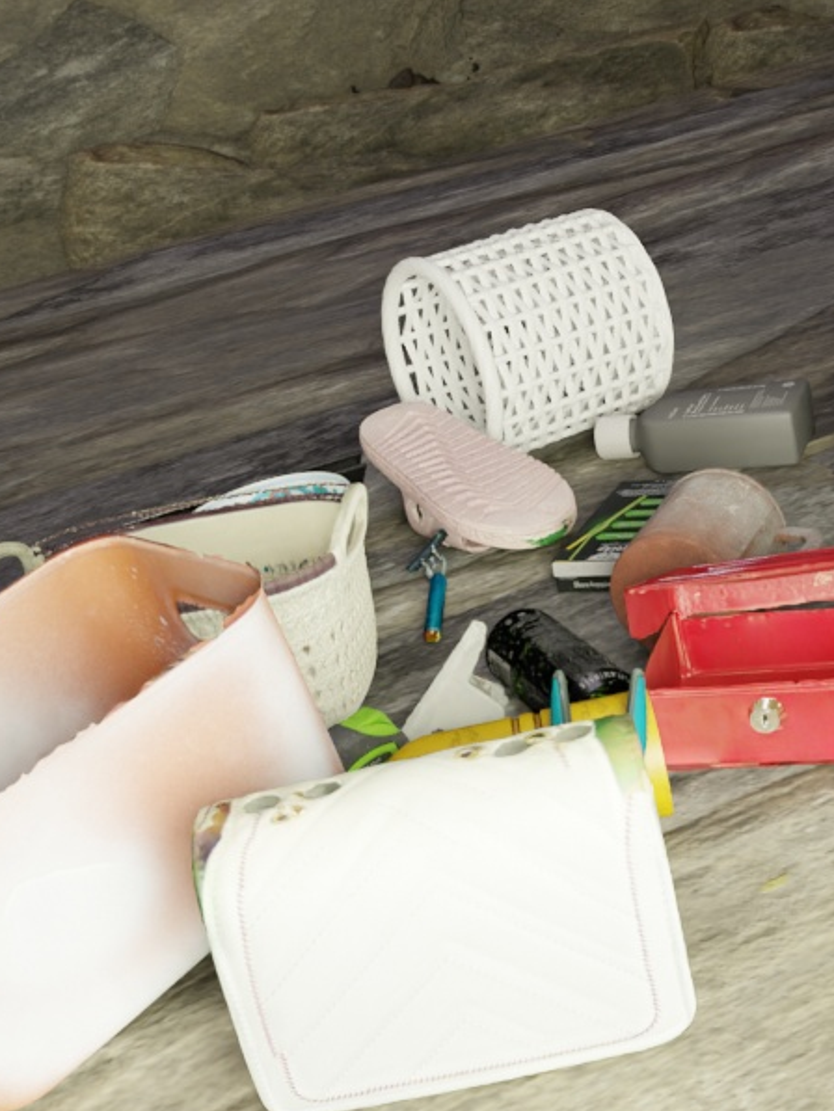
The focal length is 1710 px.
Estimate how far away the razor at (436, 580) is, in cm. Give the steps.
Edges: (436, 531), (435, 643)
Real span across the line of sight ≈ 8.1 cm
Span in pixels = √((436 - 435)² + (643 - 531)²) = 112 px
Depth = focal length × real span / span in pixels = 1710 × 8.1 / 112 = 123.7 cm
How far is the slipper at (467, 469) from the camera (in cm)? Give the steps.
Edges: (359, 428), (561, 535)
Real span across the line of sight ≈ 18.1 cm
Span in pixels = √((561 - 359)² + (535 - 428)²) = 229 px
Depth = focal length × real span / span in pixels = 1710 × 18.1 / 229 = 135.2 cm
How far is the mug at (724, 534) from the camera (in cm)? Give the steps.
Edges: (616, 613), (817, 532)
Real span across the line of sight ≈ 13.8 cm
Span in pixels = √((817 - 616)² + (613 - 532)²) = 217 px
Depth = focal length × real span / span in pixels = 1710 × 13.8 / 217 = 108.7 cm
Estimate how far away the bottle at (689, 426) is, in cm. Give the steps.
Edges: (594, 443), (813, 420)
Real span across the line of sight ≈ 18.0 cm
Span in pixels = √((813 - 594)² + (443 - 420)²) = 220 px
Depth = focal length × real span / span in pixels = 1710 × 18.0 / 220 = 139.9 cm
